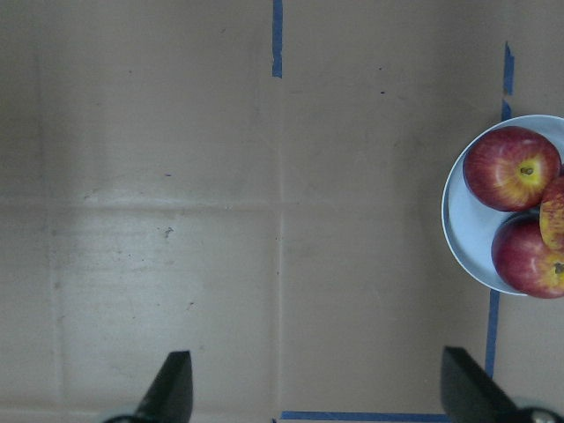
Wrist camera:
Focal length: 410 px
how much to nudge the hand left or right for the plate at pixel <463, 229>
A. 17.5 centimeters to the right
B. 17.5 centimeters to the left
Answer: A
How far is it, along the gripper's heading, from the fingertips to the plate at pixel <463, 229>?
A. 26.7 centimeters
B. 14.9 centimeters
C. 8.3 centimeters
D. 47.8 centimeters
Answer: A
